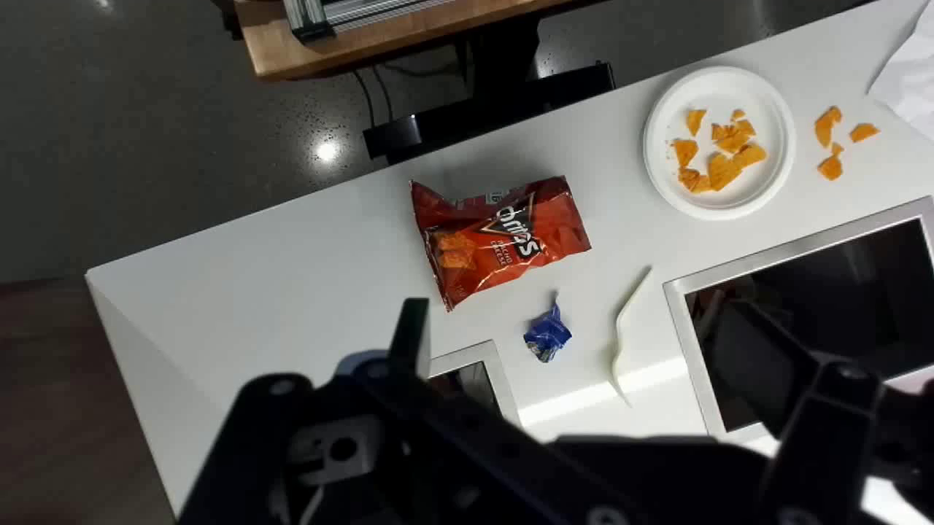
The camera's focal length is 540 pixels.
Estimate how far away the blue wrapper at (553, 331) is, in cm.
55.4
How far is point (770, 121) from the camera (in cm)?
53.1
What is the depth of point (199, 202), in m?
1.443
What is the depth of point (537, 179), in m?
0.546
